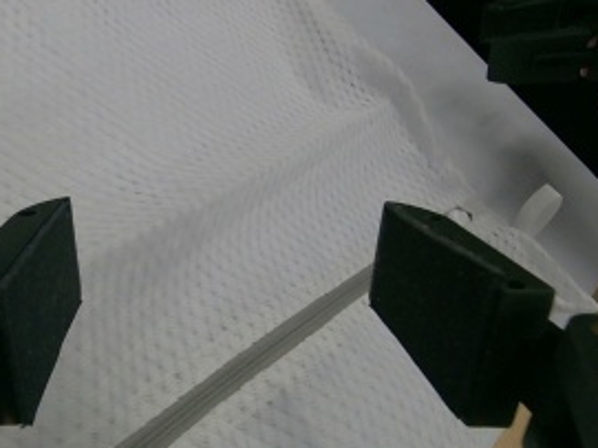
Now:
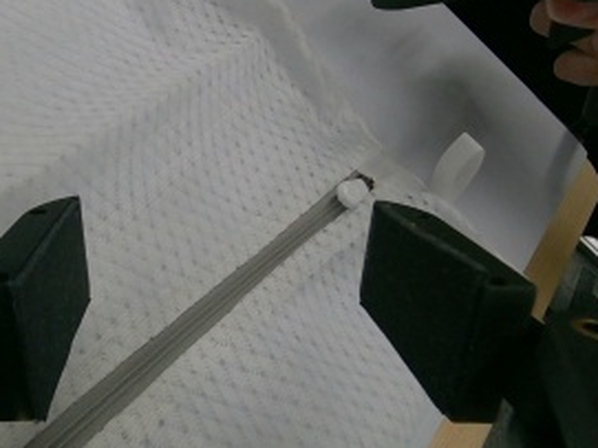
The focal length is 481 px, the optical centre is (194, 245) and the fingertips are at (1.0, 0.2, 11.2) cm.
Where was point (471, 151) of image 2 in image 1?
[551, 197]
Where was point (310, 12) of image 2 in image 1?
[421, 89]
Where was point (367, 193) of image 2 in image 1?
[469, 222]
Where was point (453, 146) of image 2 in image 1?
[537, 193]
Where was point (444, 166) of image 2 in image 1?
[528, 208]
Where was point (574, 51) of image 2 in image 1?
out of view
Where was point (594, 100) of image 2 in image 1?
out of view
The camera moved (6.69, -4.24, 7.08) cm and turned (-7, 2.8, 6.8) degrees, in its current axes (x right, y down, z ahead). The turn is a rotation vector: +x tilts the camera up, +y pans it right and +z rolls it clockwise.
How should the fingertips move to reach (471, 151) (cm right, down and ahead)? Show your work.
Match in image 1: (551, 197)
Lens distortion: small
Corrected for the turn = (551, 197) rotated by (7, -2.8, -6.8) degrees = (513, 99)
Disparity in y = 99 - 151 = -52 px
Pixels from centre = 99 - 245 = -146 px
Depth = (focal length * move down - pixels from centre * move ahead) / disparity = (481 * (-4.24) - (-146) * 7.08) / (-52) = (-2039.44 - (-1033.68)) / (-52) = -1005.76 / (-52) = 19.3 cm
Right of the camera = (x - centre x) * depth / focal length = (471 - 194) * 19.3 / 481 = 11.1 cm
Down from the camera = (y - centre y) * depth / focal length = (151 - 245) * 19.3 / 481 = -3.8 cm
Offset = (right, down, depth) - fingertips = (11.1, -3.8, 19.3) - (1.0, 0.2, 11.2) = (10.1, -4.0, 8.1) cm
Would closing now pinch that exact spot? no
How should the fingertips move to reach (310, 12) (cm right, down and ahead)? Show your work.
Match in image 1: (421, 89)
Lens distortion: small
Corrected for the turn = (421, 89) rotated by (7, -2.8, -6.8) degrees = (380, -1)
Disparity in x = 380 - 310 = 70 px
Pixels from centre = 380 - 194 = 186 px
Depth = (focal length * move right - pixels from centre * move ahead) / disparity = (481 * 6.69 - 186 * 7.08) / 70 = (3217.89 - 1316.88) / 70 = 1901.01 / 70 = 27.2 cm
Right of the camera: about 6.6 cm
Down from the camera: about -13.3 cm
Offset = (right, down, depth) - fingertips = (6.6, -13.3, 27.2) - (1.0, 0.2, 11.2) = (5.6, -13.5, 16.0) cm
Would closing now pinch that exact spot? no
